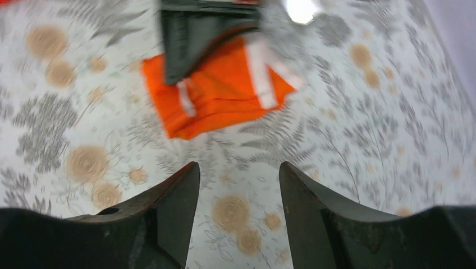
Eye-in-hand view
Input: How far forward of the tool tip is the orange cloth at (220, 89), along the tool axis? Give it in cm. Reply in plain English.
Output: It's 15.0 cm.
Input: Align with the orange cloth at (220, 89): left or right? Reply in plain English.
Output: From what I can see, left.
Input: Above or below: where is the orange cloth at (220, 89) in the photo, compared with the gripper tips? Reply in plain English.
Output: In the photo, the orange cloth at (220, 89) is above the gripper tips.
